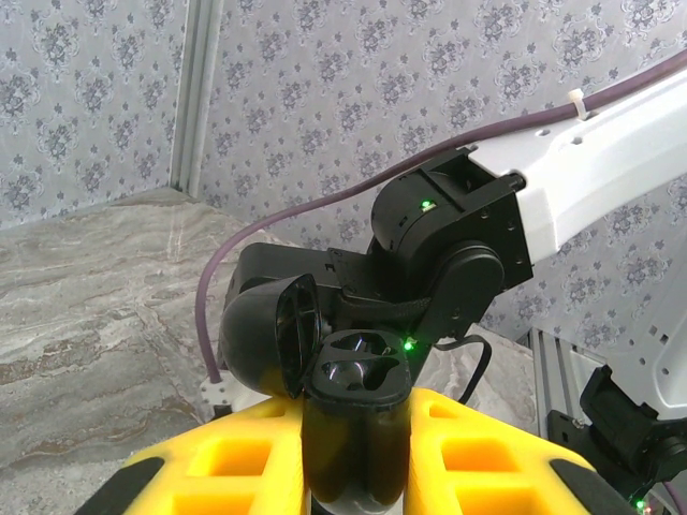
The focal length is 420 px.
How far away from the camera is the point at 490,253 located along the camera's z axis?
0.644 ft

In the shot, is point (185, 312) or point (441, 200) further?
point (185, 312)

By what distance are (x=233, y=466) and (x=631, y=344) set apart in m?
0.408

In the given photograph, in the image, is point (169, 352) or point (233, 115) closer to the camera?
point (169, 352)

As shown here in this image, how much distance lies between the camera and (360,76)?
27.33 inches

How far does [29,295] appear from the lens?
45.6 centimetres

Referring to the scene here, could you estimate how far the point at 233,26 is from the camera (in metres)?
0.737

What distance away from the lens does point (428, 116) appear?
679mm

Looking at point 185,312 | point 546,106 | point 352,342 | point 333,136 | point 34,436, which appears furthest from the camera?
point 333,136

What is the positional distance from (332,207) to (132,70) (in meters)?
0.395

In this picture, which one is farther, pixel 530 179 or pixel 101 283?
pixel 101 283

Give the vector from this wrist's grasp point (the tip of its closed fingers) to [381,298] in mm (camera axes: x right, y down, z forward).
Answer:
(16, -14, 127)

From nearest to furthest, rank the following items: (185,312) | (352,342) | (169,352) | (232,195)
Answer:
1. (352,342)
2. (169,352)
3. (185,312)
4. (232,195)

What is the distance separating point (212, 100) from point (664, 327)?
0.780 m

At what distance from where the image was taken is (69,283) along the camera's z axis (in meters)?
0.492

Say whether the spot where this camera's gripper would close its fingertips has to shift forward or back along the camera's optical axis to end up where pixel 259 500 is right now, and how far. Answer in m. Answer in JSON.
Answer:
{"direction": "back", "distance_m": 0.039}

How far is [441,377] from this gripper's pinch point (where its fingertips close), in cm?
48.0

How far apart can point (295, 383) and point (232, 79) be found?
2.622ft

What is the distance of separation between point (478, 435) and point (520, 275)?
16.7 cm

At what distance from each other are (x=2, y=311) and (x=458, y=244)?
1.539ft

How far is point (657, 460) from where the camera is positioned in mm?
363

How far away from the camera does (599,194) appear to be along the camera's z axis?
0.218 metres

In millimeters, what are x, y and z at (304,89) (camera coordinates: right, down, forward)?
(-78, -294, 733)

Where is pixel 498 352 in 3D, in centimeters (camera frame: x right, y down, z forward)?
(22.5, 14.2, 63.2)

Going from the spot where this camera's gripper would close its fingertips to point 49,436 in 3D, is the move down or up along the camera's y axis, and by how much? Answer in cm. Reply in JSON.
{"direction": "down", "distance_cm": 10.7}

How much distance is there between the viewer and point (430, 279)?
203mm

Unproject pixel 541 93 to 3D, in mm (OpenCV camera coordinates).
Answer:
(284, -242, 616)
